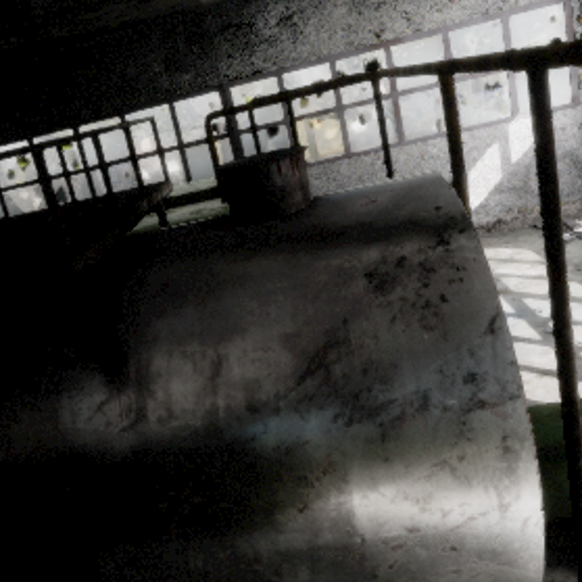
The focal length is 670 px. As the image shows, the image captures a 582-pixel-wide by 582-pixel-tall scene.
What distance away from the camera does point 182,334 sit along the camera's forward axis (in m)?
4.73

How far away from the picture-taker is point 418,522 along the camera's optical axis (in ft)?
15.0

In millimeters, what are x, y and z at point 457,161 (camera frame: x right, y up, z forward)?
(1528, 1237, 6762)

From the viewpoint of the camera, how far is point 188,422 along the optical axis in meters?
4.55

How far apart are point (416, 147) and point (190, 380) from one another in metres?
13.6

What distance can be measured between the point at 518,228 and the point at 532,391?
28.7 feet

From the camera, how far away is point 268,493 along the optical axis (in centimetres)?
453

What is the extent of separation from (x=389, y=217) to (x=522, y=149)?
13.2 m

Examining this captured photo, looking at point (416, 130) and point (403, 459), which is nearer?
point (403, 459)

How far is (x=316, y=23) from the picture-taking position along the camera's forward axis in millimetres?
16203

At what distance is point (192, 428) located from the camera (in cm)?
454

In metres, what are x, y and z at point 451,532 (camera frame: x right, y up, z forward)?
(1.01, -1.59, 4.61)

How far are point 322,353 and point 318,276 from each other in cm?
59

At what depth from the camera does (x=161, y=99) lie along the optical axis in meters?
16.6

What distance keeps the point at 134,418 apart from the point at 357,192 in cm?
257

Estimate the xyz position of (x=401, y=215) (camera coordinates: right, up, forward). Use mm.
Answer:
(762, 549, 5107)

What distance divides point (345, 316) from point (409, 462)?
1.03m

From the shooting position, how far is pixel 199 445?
4.53 meters

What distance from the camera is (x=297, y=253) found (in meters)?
5.01
